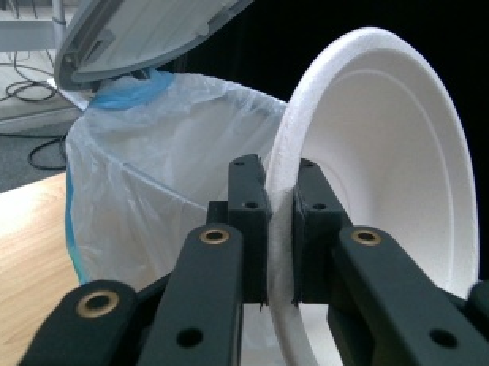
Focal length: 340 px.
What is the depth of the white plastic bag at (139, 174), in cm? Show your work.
Physical size ≈ 20.2 cm
Edges: (73, 256), (219, 79)
Size in the image = √((219 − 73)² + (256 − 79)²) = 229 px
Distance from the camera = focal length × physical size ÷ size in the image = 340 × 20.2 ÷ 229 = 30.0 cm
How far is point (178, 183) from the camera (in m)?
0.355
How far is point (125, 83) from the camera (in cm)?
25.4
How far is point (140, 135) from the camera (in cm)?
27.7
